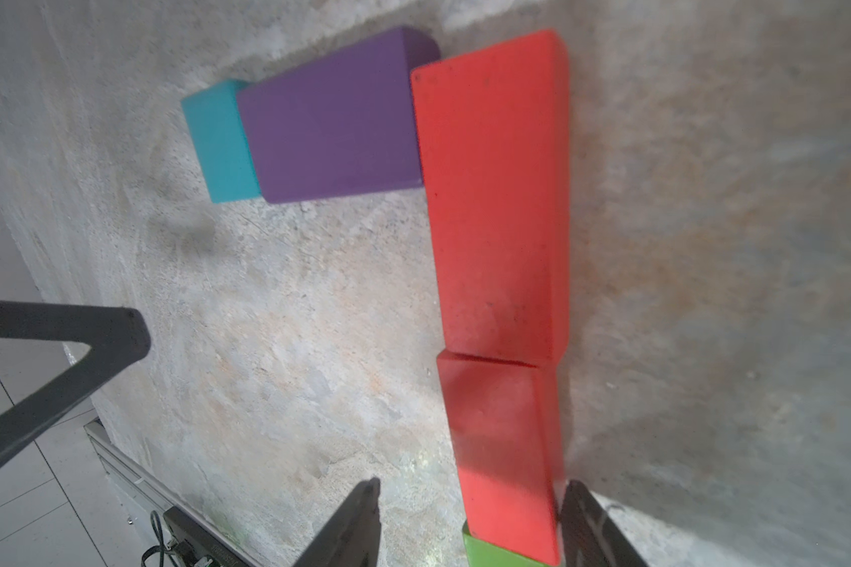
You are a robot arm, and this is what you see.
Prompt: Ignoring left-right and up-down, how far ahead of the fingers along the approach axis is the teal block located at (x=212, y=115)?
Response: 5.4 centimeters

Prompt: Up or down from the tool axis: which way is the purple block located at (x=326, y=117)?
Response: up

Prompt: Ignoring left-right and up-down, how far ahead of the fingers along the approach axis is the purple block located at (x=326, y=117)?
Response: 3.2 centimeters

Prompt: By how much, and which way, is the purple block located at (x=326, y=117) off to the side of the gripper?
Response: 3.7 centimeters left

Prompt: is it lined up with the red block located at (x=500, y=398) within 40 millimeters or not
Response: yep

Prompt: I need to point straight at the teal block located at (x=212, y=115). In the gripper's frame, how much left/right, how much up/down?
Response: 8.1 centimeters left, then 8.9 centimeters up

